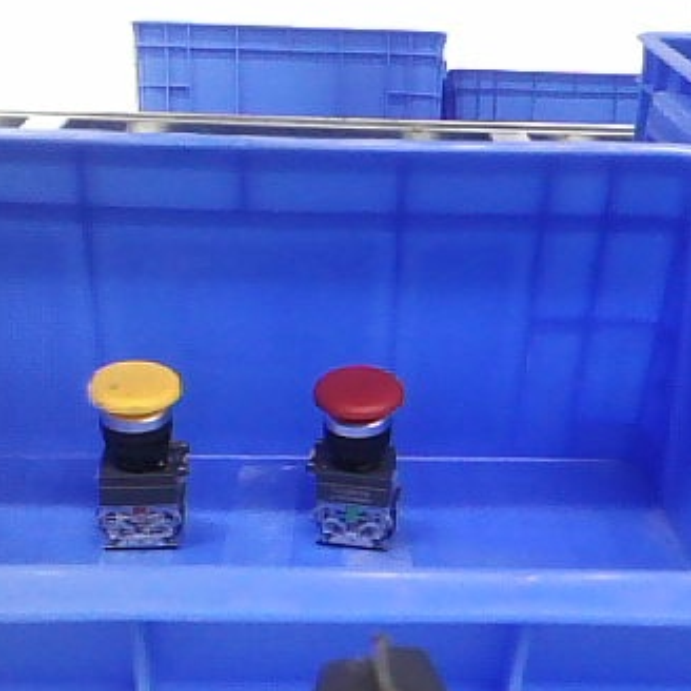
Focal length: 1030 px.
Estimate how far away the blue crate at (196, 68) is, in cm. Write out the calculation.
True span ≈ 30.8 cm
Edge pixels: (138, 66), (441, 77)
Span in the image = sqrt((441 - 138)^2 + (77 - 66)^2) = 303 px
Distance from the camera = focal length * true span / span in the image = 1030 * 30.8 / 303 = 104.7 cm
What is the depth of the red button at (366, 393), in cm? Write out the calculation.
True span ≈ 3.5 cm
Edge pixels: (314, 393), (403, 393)
Span in the image = 403 - 314 = 89 px
Distance from the camera = focal length * true span / span in the image = 1030 * 3.5 / 89 = 40.5 cm
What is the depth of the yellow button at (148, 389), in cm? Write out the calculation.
True span ≈ 3.5 cm
Edge pixels: (89, 389), (182, 389)
Span in the image = 182 - 89 = 93 px
Distance from the camera = focal length * true span / span in the image = 1030 * 3.5 / 93 = 38.8 cm
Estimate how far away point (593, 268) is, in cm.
45.4
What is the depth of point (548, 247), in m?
0.448
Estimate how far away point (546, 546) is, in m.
0.443
